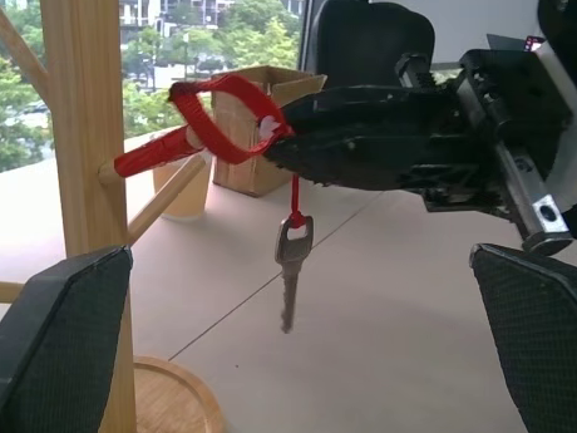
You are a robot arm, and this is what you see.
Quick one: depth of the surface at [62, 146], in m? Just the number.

0.177

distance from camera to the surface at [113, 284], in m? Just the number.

0.090

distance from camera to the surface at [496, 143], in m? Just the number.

0.170

